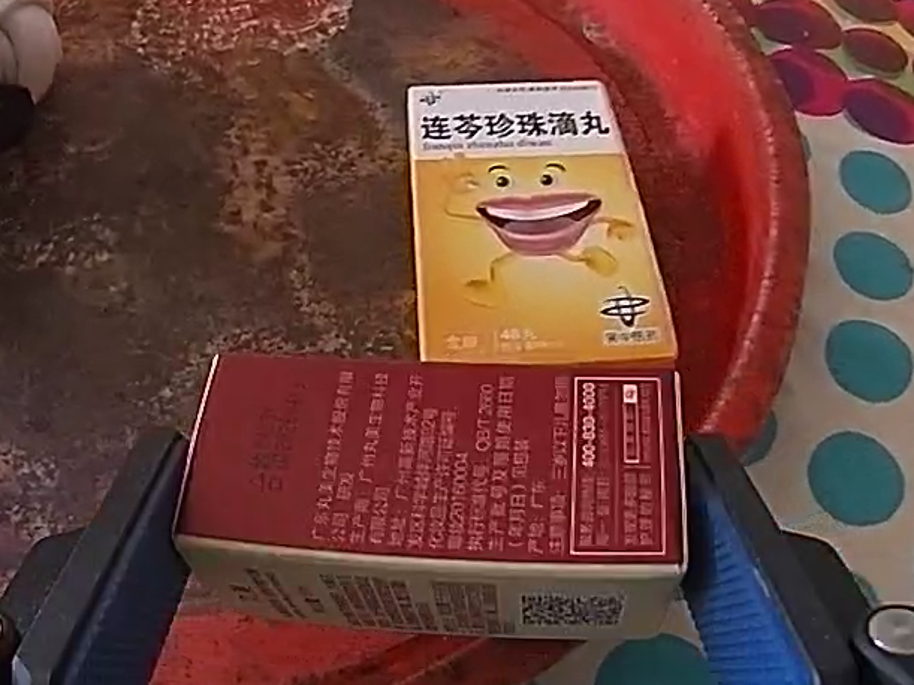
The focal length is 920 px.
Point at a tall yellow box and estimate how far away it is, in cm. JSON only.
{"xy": [539, 268], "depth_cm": 18.9}
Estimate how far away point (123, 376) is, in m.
0.204
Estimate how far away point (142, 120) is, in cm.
26.6
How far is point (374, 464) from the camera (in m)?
0.107
